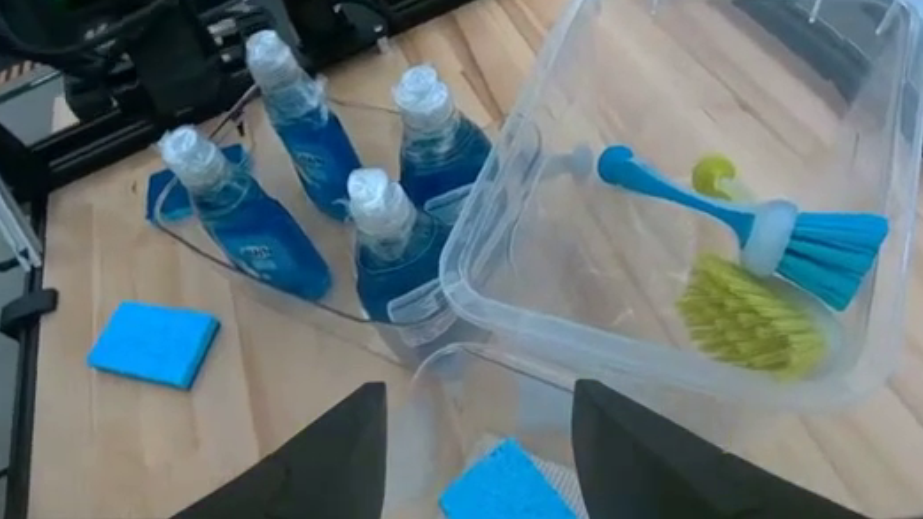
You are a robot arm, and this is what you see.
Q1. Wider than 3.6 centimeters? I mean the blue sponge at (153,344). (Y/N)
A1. Y

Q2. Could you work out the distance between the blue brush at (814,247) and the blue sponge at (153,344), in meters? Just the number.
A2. 0.463

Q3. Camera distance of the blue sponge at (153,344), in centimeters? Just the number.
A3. 48.0

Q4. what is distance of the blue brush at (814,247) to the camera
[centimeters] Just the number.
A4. 22.4

